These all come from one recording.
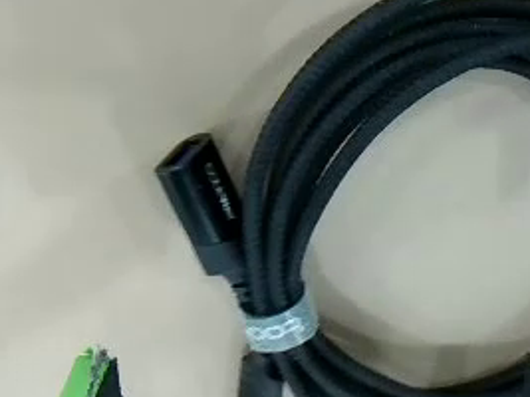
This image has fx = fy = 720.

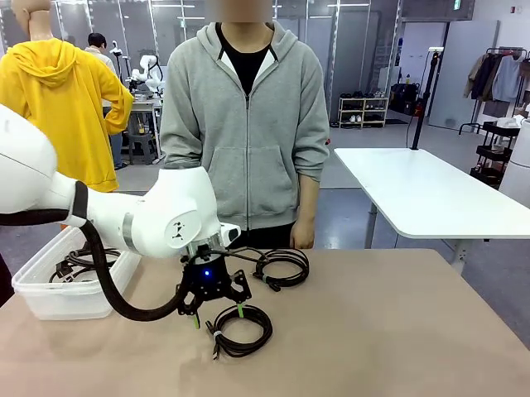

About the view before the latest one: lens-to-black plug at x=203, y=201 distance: 16.0 centimeters
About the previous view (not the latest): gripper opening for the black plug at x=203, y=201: 1.4 centimeters
